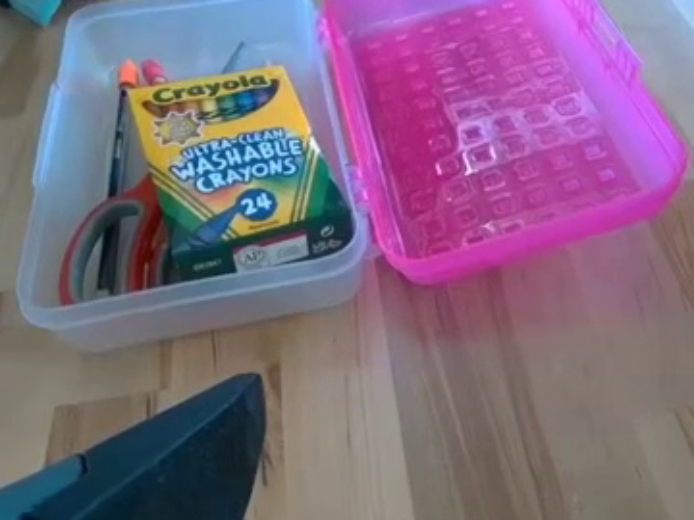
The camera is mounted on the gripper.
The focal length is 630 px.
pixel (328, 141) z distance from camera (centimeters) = 34.2
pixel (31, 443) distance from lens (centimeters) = 25.3
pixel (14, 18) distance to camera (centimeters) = 45.1
